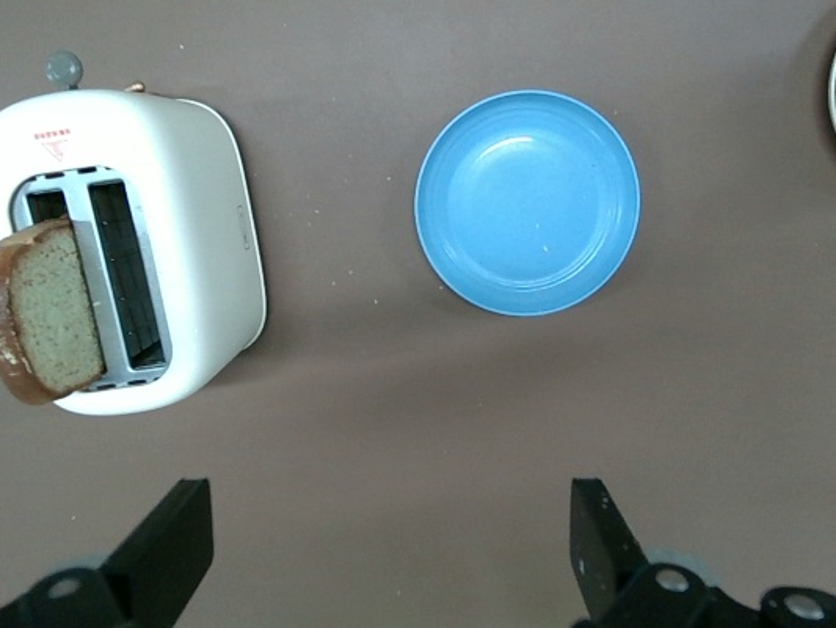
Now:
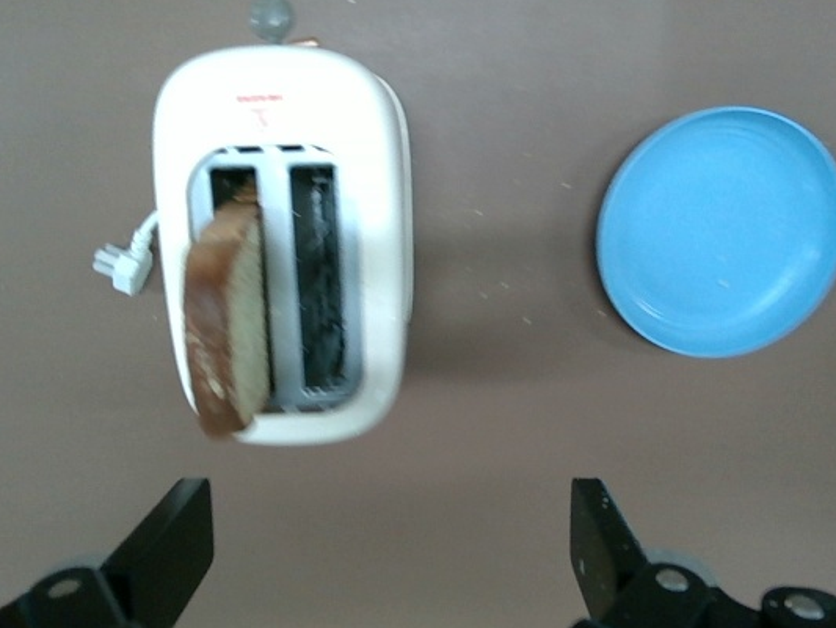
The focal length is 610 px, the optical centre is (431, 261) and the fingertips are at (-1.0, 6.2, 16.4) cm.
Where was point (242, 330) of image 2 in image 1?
[45, 315]
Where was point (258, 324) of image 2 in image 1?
[76, 313]
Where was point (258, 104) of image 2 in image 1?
[51, 138]
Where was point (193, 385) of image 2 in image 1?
out of view
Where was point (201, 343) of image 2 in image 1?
out of view
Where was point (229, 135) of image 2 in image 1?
[35, 166]
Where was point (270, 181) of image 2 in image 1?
[75, 198]
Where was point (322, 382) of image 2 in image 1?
[149, 359]
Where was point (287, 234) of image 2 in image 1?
[96, 239]
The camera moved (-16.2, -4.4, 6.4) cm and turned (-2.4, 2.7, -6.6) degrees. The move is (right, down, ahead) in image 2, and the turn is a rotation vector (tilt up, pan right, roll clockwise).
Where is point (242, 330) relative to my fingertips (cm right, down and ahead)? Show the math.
Match in image 1: (45, 315)
Lens distortion: small
Corrected for the turn = (45, 315) rotated by (2.4, -2.7, 6.6) degrees = (2, 243)
Parallax in x = 2 - 242 = -240 px
Pixels from centre = 2 - 431 = -429 px
Depth = (focal length * move right - pixels from centre * move ahead) / parallax = (610 * (-16.2) - (-429) * 6.4) / (-240) = (-9882 - (-2745.6)) / (-240) = -7136.4 / (-240) = 29.7 cm
Right of the camera = (x - centre x) * depth / focal length = (242 - 431) * 29.7 / 610 = -9.2 cm
Down from the camera = (y - centre y) * depth / focal length = (330 - 261) * 29.7 / 610 = 3.4 cm
Offset = (right, down, depth) - fingertips = (-9.2, 3.4, 29.7) - (-1.0, 6.2, 16.4) = (-8.2, -2.8, 13.3) cm
Between the fingers? no
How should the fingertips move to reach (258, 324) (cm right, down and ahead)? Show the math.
Match in image 1: (76, 313)
Lens distortion: small
Corrected for the turn = (76, 313) rotated by (2.4, -2.7, 6.6) degrees = (35, 245)
Parallax in x = 35 - 258 = -223 px
Pixels from centre = 35 - 431 = -396 px
Depth = (focal length * move right - pixels from centre * move ahead) / parallax = (610 * (-16.2) - (-396) * 6.4) / (-223) = (-9882 - (-2534.4)) / (-223) = -7347.6 / (-223) = 32.9 cm
Right of the camera = (x - centre x) * depth / focal length = (258 - 431) * 32.9 / 610 = -9.3 cm
Down from the camera = (y - centre y) * depth / focal length = (324 - 261) * 32.9 / 610 = 3.4 cm
Offset = (right, down, depth) - fingertips = (-9.3, 3.4, 32.9) - (-1.0, 6.2, 16.4) = (-8.3, -2.8, 16.5) cm
Between the fingers? no
